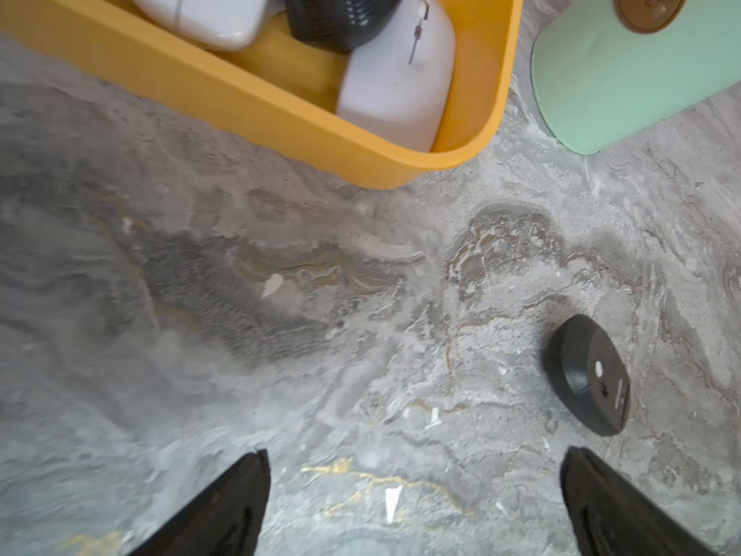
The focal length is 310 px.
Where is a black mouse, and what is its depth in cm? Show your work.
Pixel: (586, 369)
Edge pixels: (560, 326), (620, 431)
Size in the image = √((620 - 560)² + (431 - 326)²) = 121 px
Physical size ≈ 8.6 cm
Distance from the camera = focal length · physical size / size in the image = 310 · 8.6 / 121 = 22.0 cm
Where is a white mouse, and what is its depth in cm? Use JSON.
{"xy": [397, 78], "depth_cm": 15.8}
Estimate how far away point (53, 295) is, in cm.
12.1
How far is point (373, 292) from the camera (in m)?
0.18
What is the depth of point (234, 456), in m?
0.14
